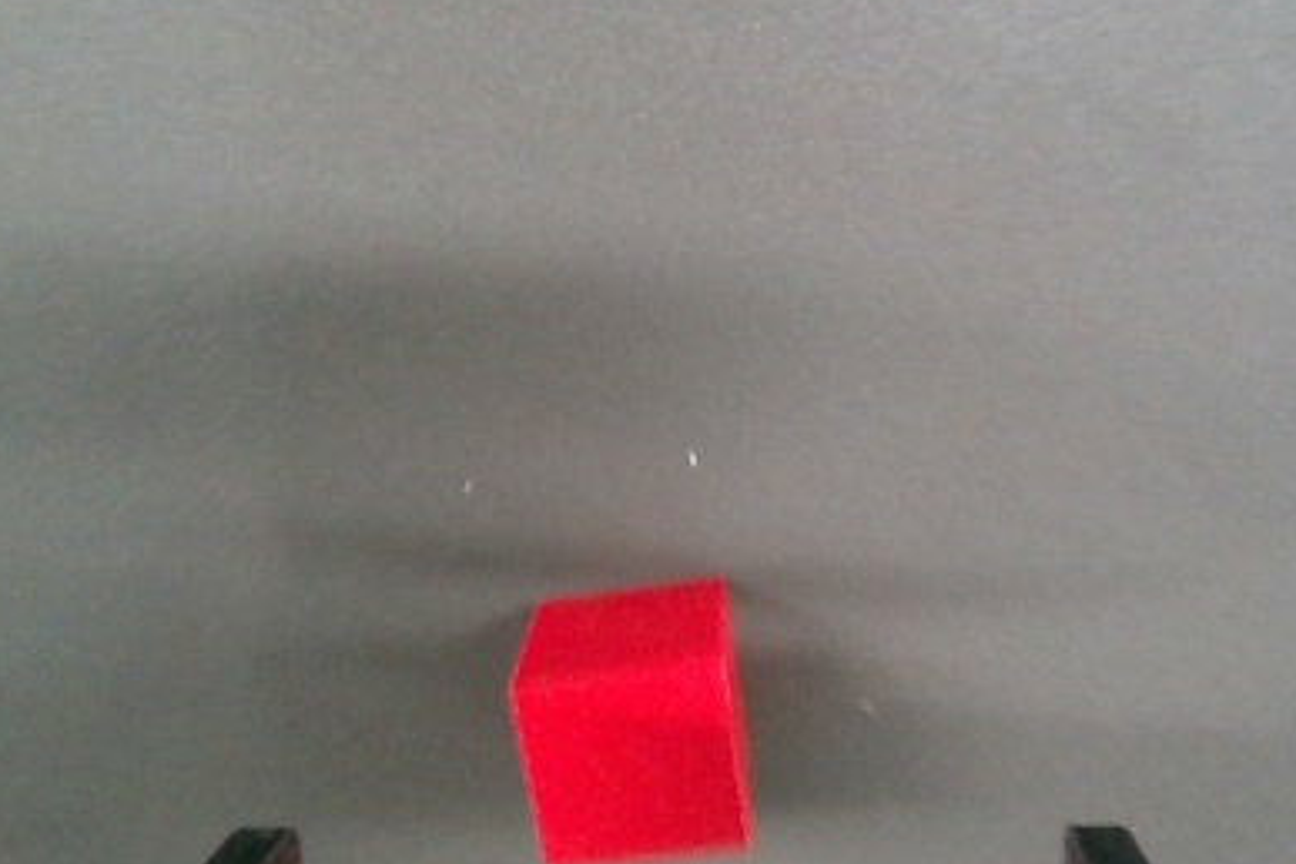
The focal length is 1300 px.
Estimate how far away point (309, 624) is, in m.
0.24
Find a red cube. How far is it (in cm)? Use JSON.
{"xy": [624, 694], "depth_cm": 20.0}
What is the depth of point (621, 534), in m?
0.24
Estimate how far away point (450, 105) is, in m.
0.22
